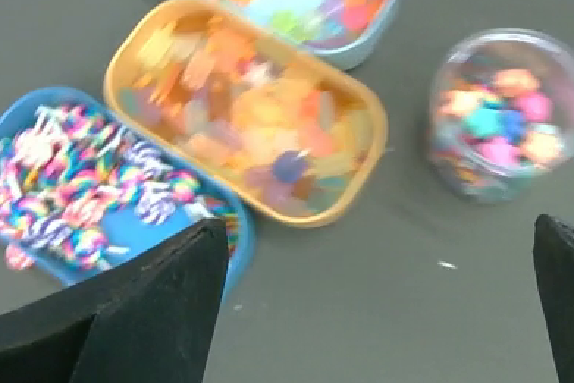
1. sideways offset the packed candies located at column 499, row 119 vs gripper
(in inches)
right by 3.0in
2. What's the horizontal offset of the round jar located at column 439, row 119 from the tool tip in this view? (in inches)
right by 1.5in
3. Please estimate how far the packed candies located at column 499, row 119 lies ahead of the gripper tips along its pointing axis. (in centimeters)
approx. 16.8cm
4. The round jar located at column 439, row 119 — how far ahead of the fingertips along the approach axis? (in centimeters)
approx. 16.8cm
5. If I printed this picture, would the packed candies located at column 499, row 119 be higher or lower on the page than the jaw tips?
higher
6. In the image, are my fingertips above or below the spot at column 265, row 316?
above
